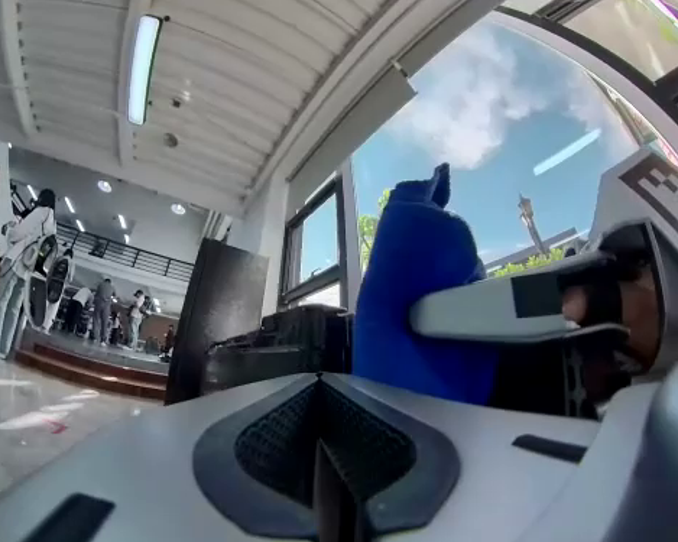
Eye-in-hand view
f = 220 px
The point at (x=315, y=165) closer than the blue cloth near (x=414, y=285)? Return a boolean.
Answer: False
